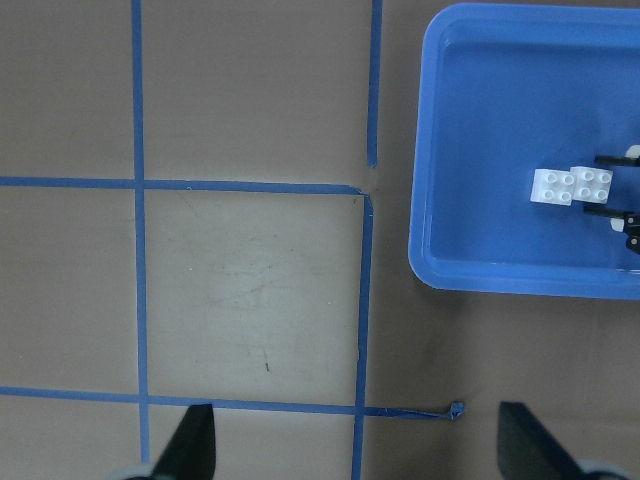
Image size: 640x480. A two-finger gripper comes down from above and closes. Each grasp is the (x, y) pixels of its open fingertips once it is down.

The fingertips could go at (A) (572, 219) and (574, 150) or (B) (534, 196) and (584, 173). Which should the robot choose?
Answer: A

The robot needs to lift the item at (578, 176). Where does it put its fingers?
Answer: [[565, 213], [568, 156]]

